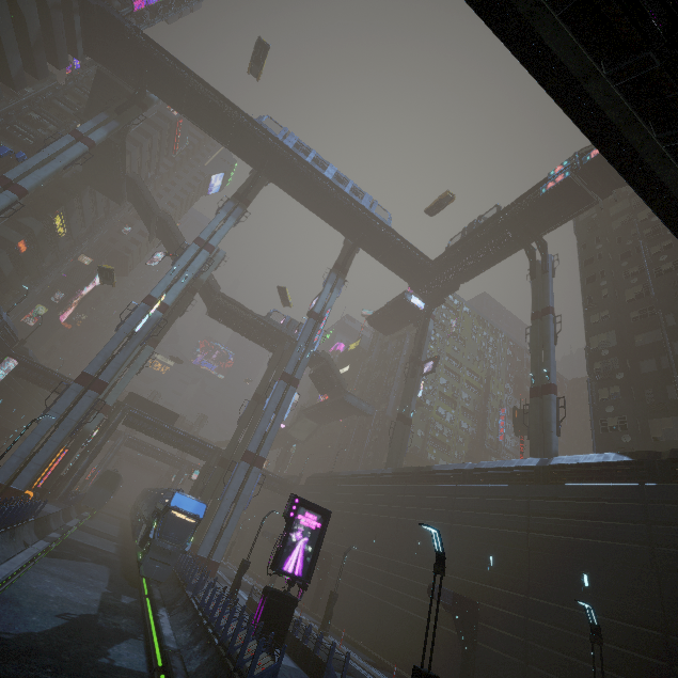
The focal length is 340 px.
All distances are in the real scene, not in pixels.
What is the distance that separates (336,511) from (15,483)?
28318mm

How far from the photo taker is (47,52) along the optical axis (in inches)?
1463

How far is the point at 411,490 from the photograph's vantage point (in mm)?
30281

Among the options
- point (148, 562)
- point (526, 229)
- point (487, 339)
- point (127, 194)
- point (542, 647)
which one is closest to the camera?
point (542, 647)

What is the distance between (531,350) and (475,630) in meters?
23.4

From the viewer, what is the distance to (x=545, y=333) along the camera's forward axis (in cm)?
3281

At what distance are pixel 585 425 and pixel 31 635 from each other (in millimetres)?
95857

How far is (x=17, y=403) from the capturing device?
4894 cm

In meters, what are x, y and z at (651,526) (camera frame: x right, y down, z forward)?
(14.48, 8.70, 15.85)

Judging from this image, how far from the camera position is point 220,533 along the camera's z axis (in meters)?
29.9

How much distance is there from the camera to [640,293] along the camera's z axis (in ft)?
114

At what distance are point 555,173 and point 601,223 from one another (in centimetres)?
1371

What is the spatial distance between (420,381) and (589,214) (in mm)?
30983

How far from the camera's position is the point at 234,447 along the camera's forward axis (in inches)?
1663

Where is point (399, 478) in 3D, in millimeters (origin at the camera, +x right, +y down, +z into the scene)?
(5893, 13548, 33124)

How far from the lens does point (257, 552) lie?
50686 mm

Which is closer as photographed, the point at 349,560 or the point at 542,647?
the point at 542,647

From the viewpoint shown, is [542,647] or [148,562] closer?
[542,647]

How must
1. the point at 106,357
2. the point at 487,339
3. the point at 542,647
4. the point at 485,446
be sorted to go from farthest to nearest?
the point at 487,339, the point at 485,446, the point at 106,357, the point at 542,647

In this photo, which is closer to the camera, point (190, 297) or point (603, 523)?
point (603, 523)

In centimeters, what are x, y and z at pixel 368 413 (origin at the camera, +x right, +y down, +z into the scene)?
(490, 1225, 5603)

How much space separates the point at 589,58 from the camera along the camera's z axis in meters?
5.51

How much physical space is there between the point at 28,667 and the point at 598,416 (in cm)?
3775
